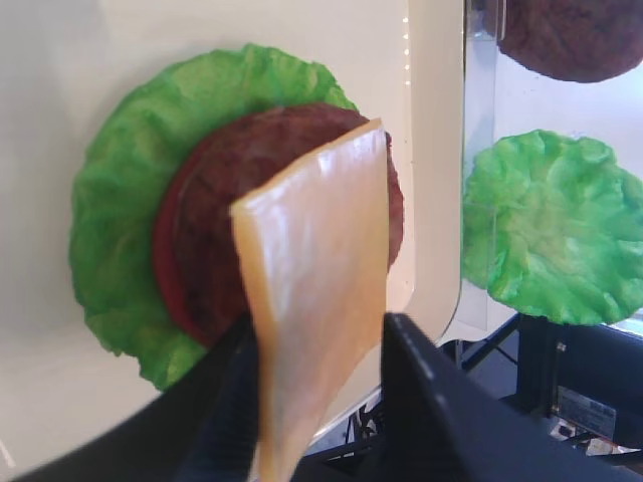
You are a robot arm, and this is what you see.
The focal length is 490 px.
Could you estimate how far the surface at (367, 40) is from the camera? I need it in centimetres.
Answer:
Roughly 21.7 cm
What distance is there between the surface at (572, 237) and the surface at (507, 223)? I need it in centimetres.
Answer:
Roughly 3.6 cm
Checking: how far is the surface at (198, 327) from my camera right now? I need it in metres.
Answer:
Roughly 0.150 m
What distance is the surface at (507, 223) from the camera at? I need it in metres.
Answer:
Roughly 0.300 m
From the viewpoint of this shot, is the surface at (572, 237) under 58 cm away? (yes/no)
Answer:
Yes
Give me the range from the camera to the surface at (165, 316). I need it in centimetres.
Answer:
Roughly 15.4 cm
